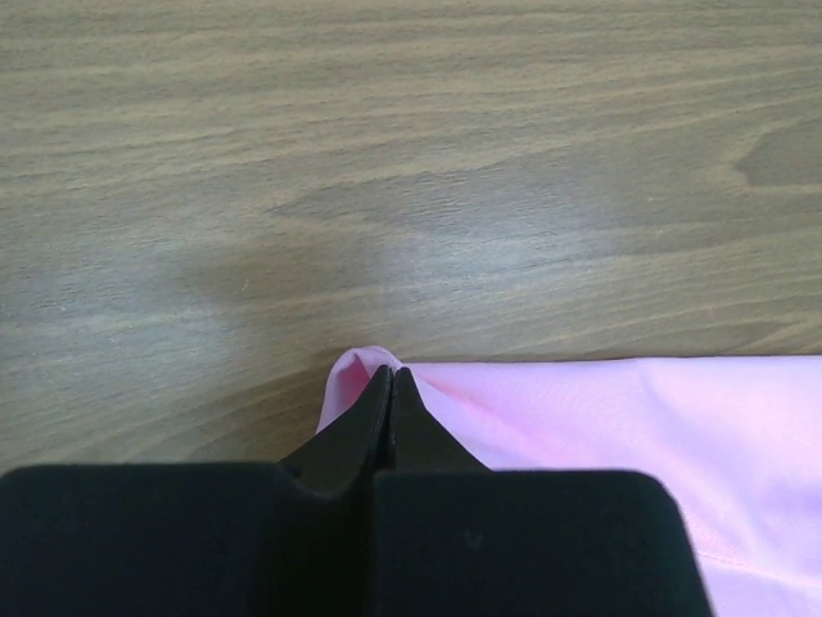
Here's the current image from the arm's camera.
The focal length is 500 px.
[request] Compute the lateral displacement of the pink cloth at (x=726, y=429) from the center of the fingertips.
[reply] 136 millimeters right
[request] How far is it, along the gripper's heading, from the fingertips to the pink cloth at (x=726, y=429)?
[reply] around 15 millimeters
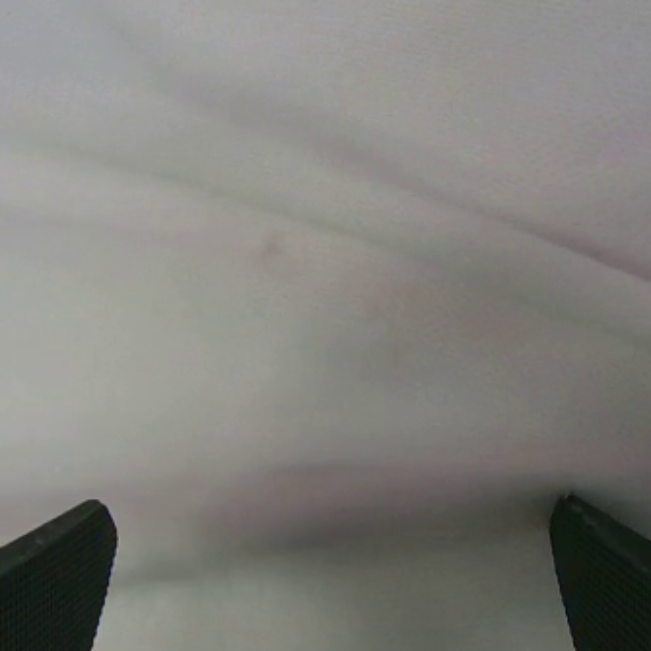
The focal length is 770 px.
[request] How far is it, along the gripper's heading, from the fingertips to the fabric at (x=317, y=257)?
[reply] around 51 millimeters
